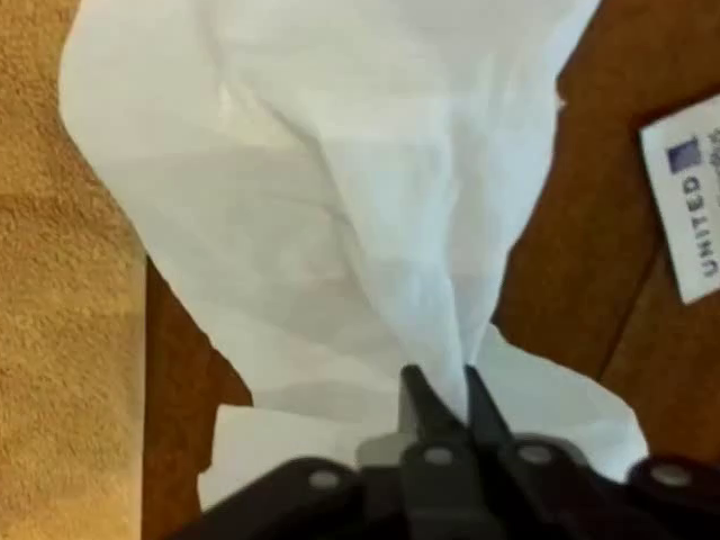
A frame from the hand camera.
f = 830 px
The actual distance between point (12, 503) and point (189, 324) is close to 10 cm.
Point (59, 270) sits 26 cm from the camera.
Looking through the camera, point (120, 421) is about 29 cm away.
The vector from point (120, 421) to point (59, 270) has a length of 6 cm.
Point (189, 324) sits 28 cm from the camera.
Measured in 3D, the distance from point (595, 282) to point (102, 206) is 16 cm.
